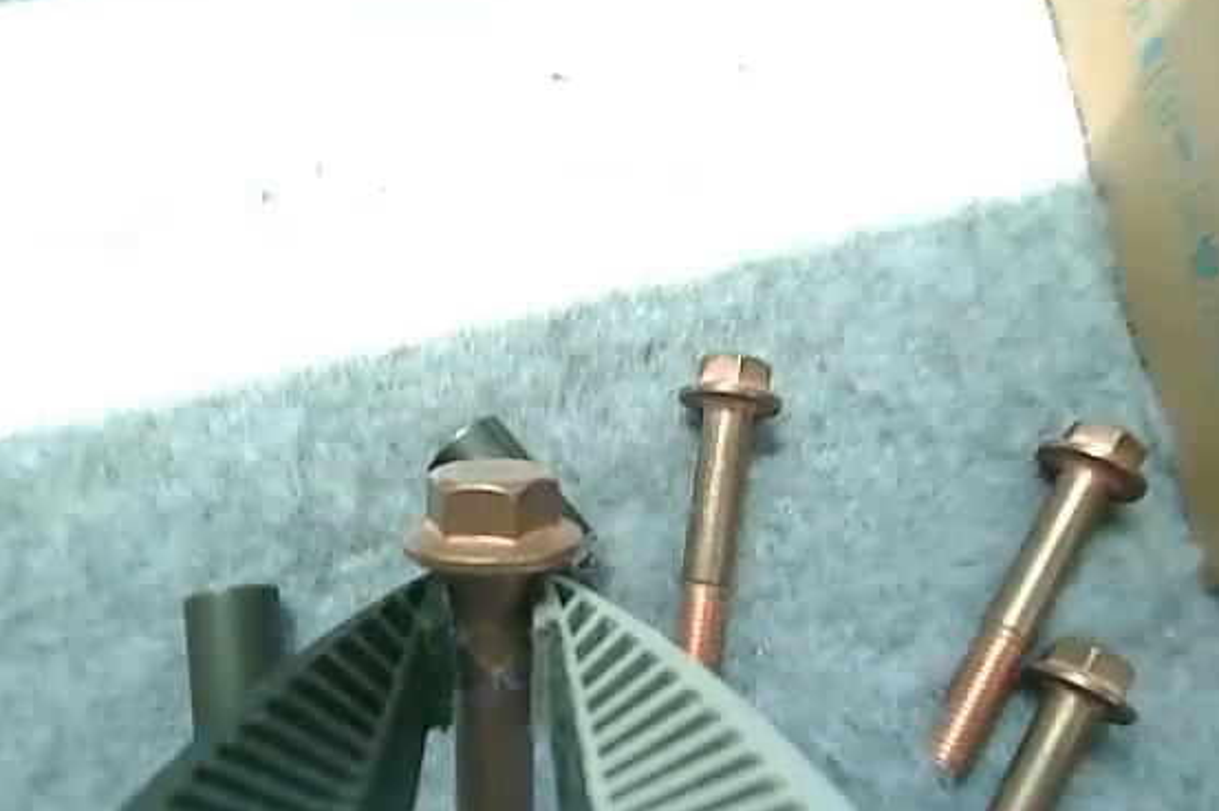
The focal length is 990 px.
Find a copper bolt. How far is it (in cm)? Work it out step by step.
Pixel: (1092, 463)
Edges: (943, 706), (1117, 427)
Span in the image = √((1117 - 943)² + (706 - 427)²) = 329 px
Actual span ≈ 6.4 cm
Distance from the camera = focal length · actual span / span in the image = 990 · 6.4 / 329 = 19.3 cm
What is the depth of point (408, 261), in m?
0.218
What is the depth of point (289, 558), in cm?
20.2
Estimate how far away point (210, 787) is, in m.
0.089
